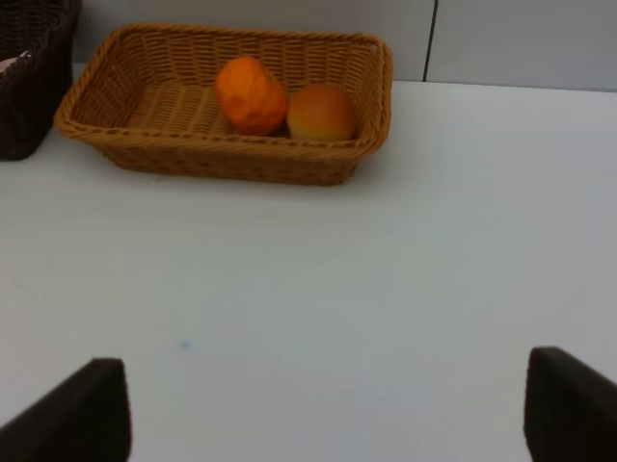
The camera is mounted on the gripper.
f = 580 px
**Question:** How much left-right adjustment before the fingers are lined up with the tan basket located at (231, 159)?
**Answer:** 0.065 metres left

**Question:** Is the peach within 0.05 metres of the gripper's line of approach? Return a boolean.
**Answer:** True

**Question:** How far ahead, along the approach direction, is the peach from the gripper fingers?
**Answer:** Roughly 0.394 metres

